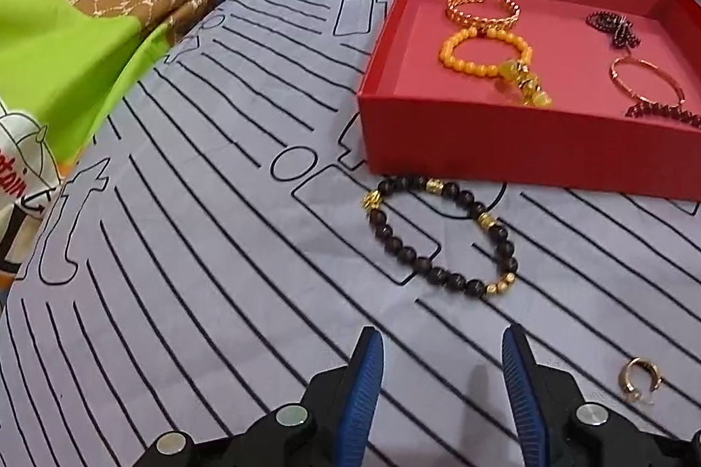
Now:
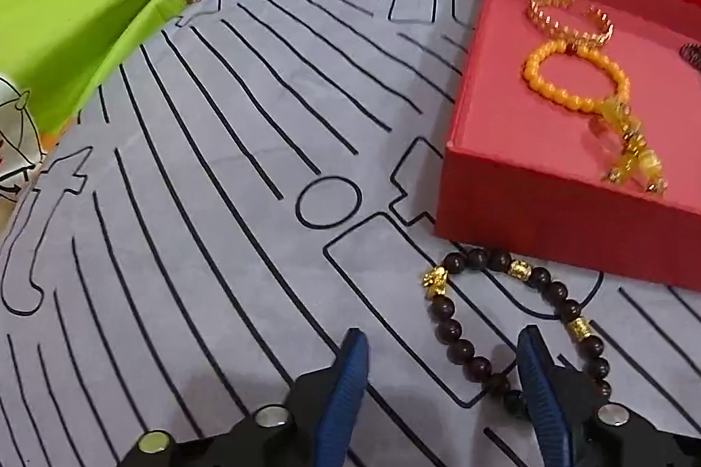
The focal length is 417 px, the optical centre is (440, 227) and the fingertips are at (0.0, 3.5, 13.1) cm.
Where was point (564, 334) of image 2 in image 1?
[474, 227]
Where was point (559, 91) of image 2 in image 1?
[468, 64]
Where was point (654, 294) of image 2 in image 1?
[554, 195]
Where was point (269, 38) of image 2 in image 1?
[241, 62]
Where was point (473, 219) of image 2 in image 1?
[391, 151]
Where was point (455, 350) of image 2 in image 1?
[389, 244]
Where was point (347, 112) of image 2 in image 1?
[304, 104]
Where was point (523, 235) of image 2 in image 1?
[436, 162]
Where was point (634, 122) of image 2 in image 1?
[531, 76]
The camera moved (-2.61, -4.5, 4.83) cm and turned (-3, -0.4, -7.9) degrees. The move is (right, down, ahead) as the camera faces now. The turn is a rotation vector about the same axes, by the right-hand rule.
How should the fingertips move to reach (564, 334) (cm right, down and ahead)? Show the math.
Same point in image 1: (474, 227)
Lens distortion: small
Without the rotation = (474, 227) rotated by (3, 0.4, 7.9) degrees = (478, 210)
Parallax in y = 210 - 334 = -124 px
Pixels from centre = 210 - 227 = -17 px
Depth = (focal length * move down - pixels from centre * move ahead) / parallax = (417 * (-4.5) - (-17) * 4.83) / (-124) = (-1876.5 - (-82.11)) / (-124) = -1794.39 / (-124) = 14.5 cm
Right of the camera ~ 4.5 cm
Down from the camera ~ 3.9 cm
Offset = (right, down, depth) - fingertips = (4.5, 3.9, 14.5) - (0.0, 3.5, 13.1) = (4.5, 0.4, 1.4) cm
Between the fingers? maybe
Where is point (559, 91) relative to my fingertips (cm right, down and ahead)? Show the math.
Same point in image 1: (468, 64)
Lens distortion: too large to triangulate
Depth ~ 19.8 cm
Right of the camera ~ 6.0 cm
Down from the camera ~ -6.9 cm
Offset = (right, down, depth) - fingertips = (6.0, -6.9, 19.8) - (0.0, 3.5, 13.1) = (6.0, -10.4, 6.7) cm
Between the fingers? no
